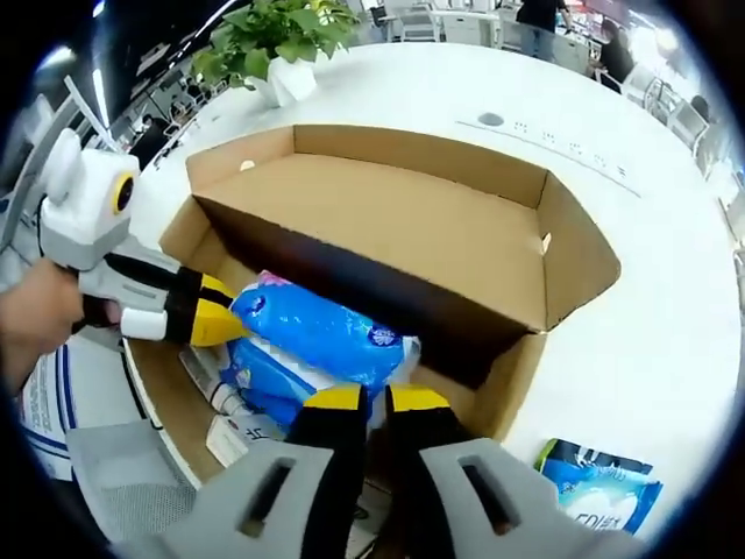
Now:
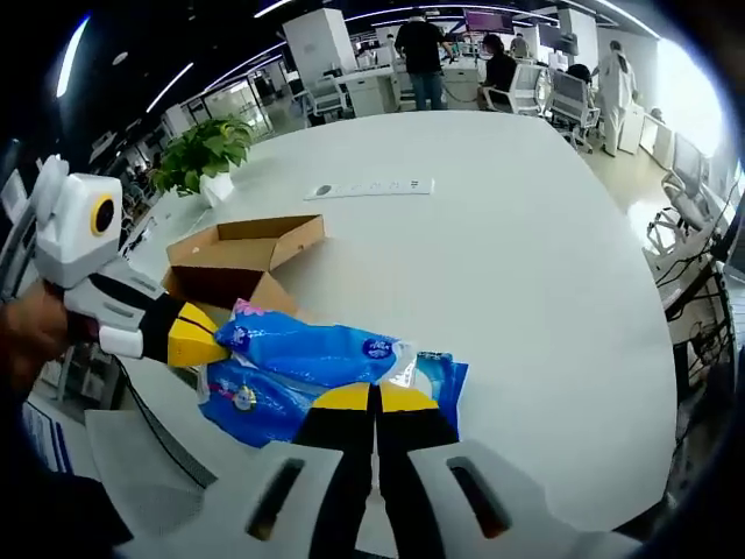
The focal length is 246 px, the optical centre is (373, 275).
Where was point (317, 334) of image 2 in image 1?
moved
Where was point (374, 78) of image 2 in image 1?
[475, 19]
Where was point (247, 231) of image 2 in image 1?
[360, 146]
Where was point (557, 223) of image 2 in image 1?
out of view
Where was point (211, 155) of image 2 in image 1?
[293, 32]
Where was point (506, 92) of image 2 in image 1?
[619, 83]
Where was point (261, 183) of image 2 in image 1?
[363, 85]
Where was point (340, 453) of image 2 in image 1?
on the gripper
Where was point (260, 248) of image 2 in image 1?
[416, 195]
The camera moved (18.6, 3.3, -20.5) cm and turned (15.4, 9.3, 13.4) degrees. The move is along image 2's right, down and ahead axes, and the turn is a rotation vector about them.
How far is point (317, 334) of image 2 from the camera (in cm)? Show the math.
Same point in image 1: it moved, so can't triangulate
Depth ≈ 13.3 cm
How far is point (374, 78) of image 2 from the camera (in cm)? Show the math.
Same point in image 1: (475, 19)
Lens distortion: too large to triangulate
Depth ≈ 222.9 cm
